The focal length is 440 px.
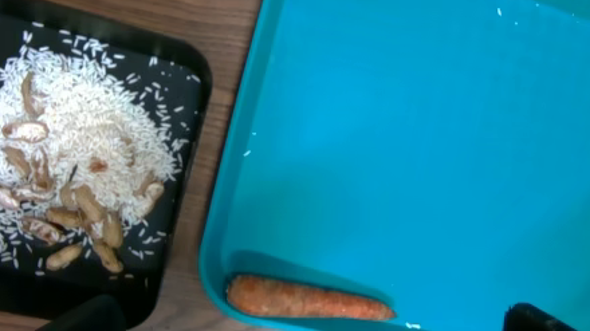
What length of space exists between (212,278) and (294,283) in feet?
0.199

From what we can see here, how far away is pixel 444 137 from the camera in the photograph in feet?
1.088

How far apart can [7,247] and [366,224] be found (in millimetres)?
251

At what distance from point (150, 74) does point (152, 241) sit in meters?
0.117

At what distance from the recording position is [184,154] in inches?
12.24

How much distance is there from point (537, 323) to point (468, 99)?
27.8 cm

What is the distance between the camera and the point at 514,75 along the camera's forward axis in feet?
1.096

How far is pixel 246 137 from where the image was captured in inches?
12.38

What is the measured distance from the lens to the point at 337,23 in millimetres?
318

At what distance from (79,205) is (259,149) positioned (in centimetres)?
12.4

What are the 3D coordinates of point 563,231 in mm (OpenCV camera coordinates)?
(222, 54, 348)

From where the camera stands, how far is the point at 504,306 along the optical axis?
0.347 meters

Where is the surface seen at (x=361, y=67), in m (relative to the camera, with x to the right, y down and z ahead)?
(0.049, -0.073, 0.322)

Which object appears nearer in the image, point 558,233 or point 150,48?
point 150,48

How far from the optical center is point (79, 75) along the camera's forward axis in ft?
0.977

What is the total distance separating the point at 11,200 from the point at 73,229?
43 millimetres

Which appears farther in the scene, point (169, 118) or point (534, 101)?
point (534, 101)

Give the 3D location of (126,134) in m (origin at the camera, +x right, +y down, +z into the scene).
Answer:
(-0.114, -0.021, 0.301)

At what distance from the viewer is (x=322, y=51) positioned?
31.8 centimetres

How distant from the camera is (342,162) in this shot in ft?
1.067

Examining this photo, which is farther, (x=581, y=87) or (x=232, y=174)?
(x=581, y=87)
